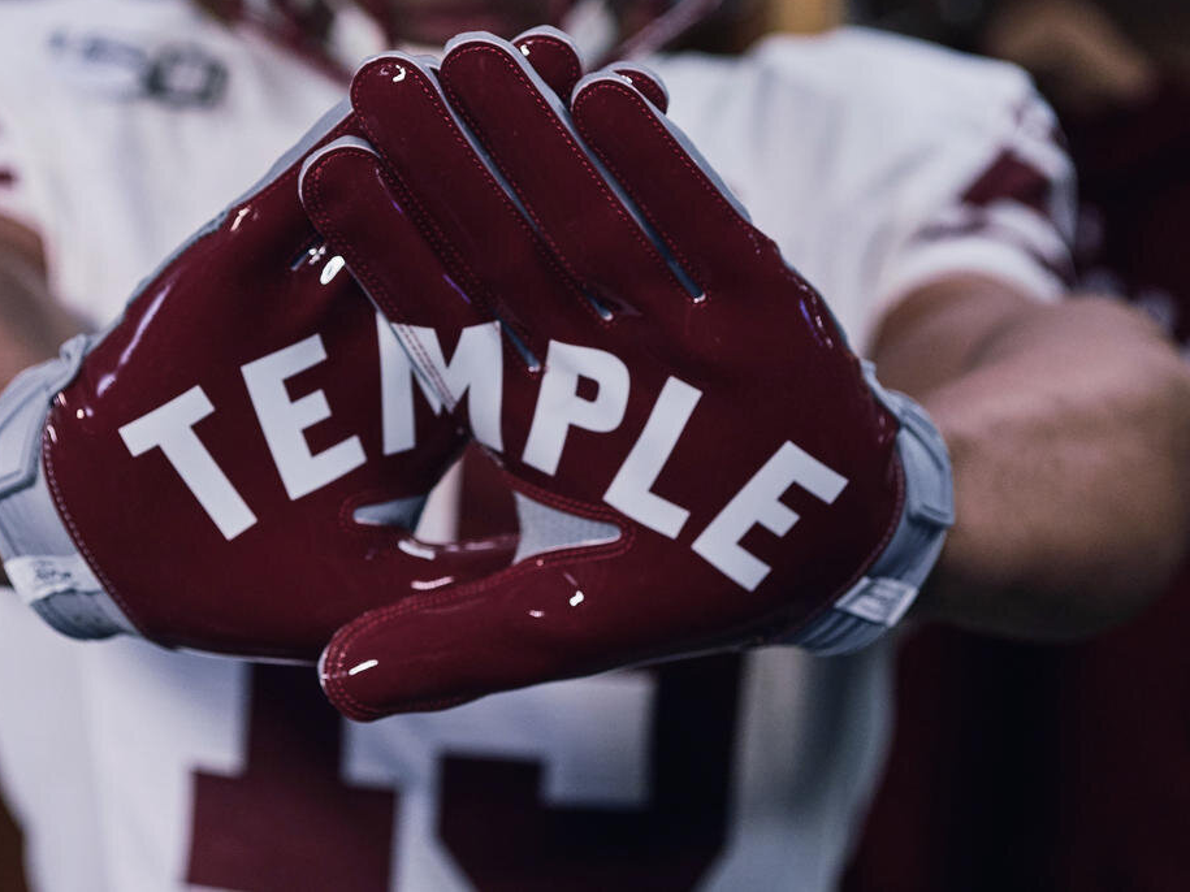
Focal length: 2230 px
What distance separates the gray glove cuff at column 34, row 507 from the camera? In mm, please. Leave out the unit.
689
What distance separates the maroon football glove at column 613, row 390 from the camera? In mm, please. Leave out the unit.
662
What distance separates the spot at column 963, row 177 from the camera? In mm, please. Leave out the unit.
1018
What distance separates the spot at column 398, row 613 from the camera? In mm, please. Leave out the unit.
666
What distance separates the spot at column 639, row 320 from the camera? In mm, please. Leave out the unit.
663
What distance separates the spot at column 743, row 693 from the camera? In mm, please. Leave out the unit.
950
